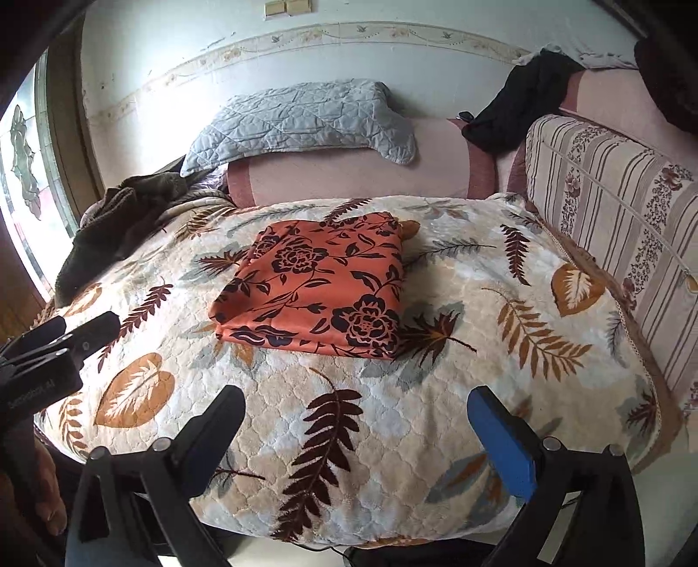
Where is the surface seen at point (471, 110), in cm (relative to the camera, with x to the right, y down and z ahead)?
(39.5, -66.0, 66.8)

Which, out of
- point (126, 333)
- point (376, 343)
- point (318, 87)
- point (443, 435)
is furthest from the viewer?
point (318, 87)

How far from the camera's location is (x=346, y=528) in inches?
6.80

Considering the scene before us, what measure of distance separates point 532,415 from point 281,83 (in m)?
1.027

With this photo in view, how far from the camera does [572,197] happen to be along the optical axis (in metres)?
0.420

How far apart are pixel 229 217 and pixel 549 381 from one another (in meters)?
0.725

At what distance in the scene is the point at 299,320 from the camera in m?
0.285

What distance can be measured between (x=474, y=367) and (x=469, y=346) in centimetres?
3.1

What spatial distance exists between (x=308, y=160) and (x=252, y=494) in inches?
27.23

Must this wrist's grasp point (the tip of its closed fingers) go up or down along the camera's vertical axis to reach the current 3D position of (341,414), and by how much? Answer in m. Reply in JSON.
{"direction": "down", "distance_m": 0.070}

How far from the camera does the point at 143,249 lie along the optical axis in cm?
52.0

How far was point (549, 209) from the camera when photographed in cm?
52.3

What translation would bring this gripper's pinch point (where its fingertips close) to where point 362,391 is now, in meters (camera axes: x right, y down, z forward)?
(0.008, 0.051, 0.139)

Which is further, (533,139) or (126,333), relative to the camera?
(533,139)

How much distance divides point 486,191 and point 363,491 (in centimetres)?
75.1

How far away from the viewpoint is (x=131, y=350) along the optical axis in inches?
11.55

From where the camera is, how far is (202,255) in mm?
485

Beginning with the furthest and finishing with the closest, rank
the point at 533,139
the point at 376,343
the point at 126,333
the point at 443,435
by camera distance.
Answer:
the point at 533,139, the point at 126,333, the point at 376,343, the point at 443,435

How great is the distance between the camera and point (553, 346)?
282 mm

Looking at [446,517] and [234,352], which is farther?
[234,352]

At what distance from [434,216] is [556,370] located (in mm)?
412

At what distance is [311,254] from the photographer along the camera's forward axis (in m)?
0.374

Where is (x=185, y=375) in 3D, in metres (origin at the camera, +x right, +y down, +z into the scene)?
(-0.207, 0.086, 0.277)

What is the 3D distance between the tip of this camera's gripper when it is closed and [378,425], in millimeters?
138

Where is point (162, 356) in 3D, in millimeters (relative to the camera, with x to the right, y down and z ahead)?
(-259, 70, 293)

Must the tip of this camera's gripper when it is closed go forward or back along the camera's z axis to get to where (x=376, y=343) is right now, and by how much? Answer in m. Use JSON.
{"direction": "forward", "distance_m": 0.146}
